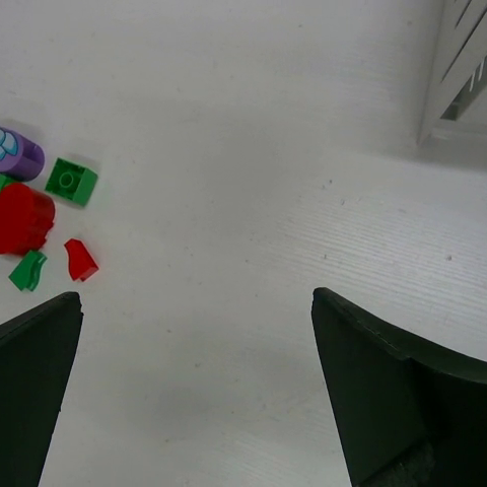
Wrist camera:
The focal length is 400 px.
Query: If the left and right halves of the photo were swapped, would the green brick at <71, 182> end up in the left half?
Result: no
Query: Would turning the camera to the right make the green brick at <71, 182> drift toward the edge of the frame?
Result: yes
